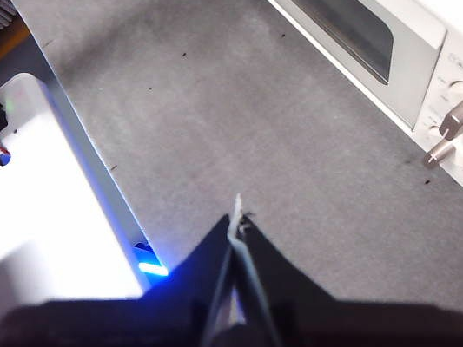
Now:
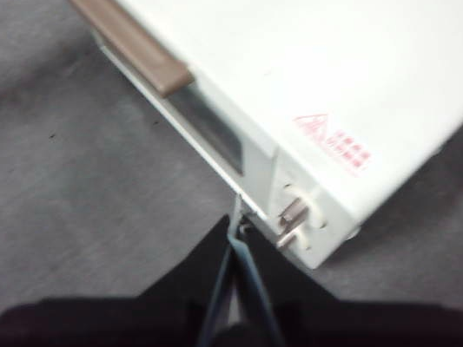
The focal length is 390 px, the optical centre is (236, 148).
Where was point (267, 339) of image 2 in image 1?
on the gripper
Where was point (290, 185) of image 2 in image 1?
[458, 82]
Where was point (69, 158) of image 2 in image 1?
[200, 75]
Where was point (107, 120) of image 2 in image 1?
[234, 35]
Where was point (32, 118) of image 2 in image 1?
[165, 38]
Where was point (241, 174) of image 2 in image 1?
[385, 82]
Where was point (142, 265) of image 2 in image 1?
[274, 178]
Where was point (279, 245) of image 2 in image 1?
[429, 161]
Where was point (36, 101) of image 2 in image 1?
[167, 20]
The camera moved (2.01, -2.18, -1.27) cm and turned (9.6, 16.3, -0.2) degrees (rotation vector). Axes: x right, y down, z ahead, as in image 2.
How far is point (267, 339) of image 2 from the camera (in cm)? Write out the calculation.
In image 1: it moves with the camera, so can't triangulate
Depth ≈ 7.9 cm
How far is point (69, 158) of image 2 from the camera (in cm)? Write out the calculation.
In image 1: (200, 75)
Lens distortion: small
With the camera's turn undone = (200, 75) rotated by (-9.6, -16.3, 0.2) degrees = (83, 139)
Shift in y = 139 − 158 = -19 px
Pixels from centre = 139 − 148 = -9 px
Depth = (focal length × move down − pixels from centre × move ahead) ÷ shift = (390 × (-2.18) − (-9) × (-1.27)) ÷ (-19) = (-850.2 − 11.43) ÷ (-19) = -861.63 ÷ (-19) = 45.3 cm
